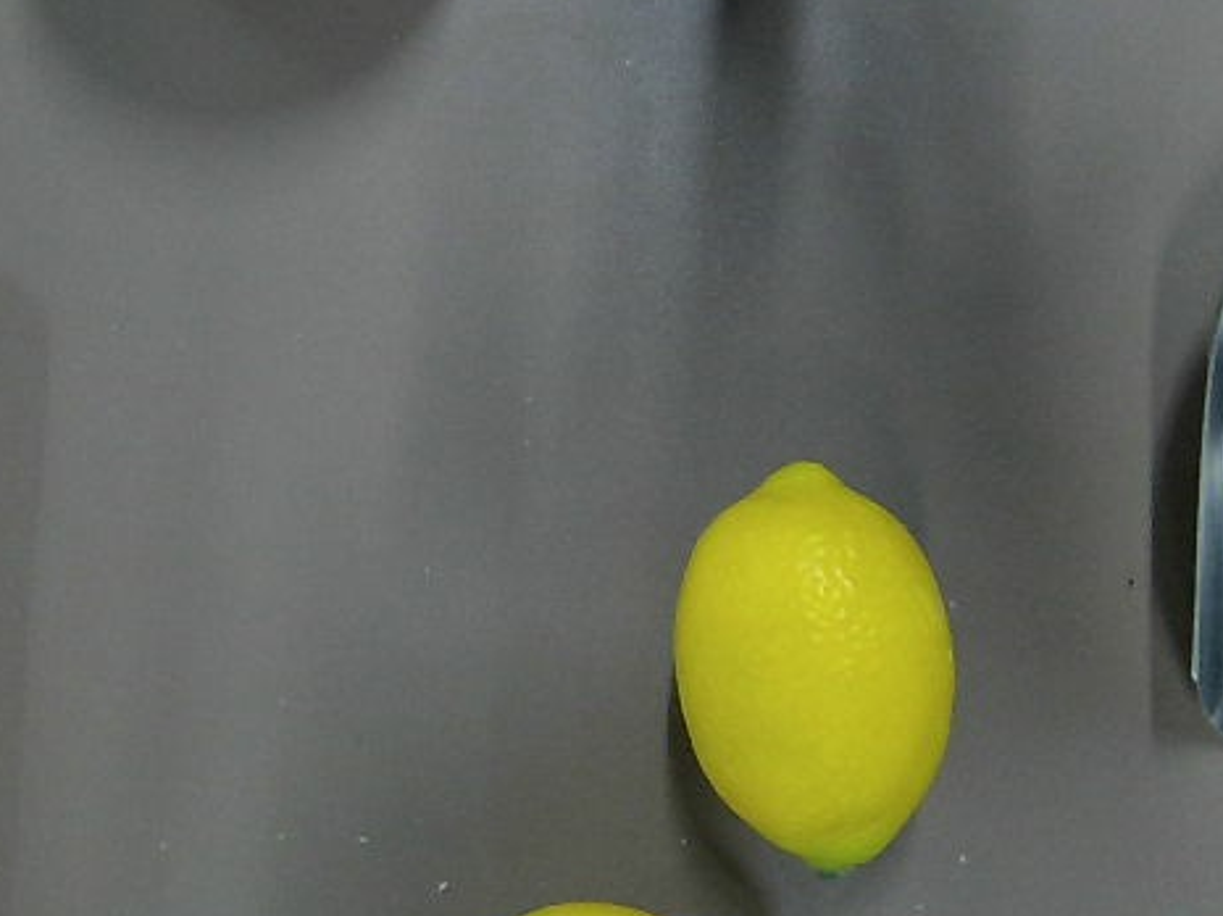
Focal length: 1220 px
the lemon at pixel [814, 630] broader than 30 mm
True or false?
=> true
